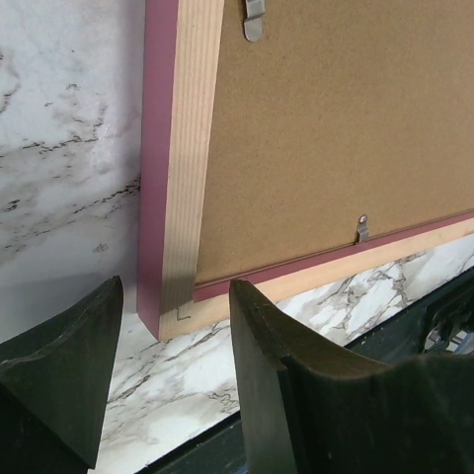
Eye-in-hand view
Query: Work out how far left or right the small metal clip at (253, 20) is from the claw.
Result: Right 1.0 inches
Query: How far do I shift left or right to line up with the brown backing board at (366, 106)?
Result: Right 3.4 inches
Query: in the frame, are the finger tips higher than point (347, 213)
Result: No
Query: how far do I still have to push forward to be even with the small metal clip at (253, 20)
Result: About 2.2 inches
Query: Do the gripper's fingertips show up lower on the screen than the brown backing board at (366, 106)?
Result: Yes
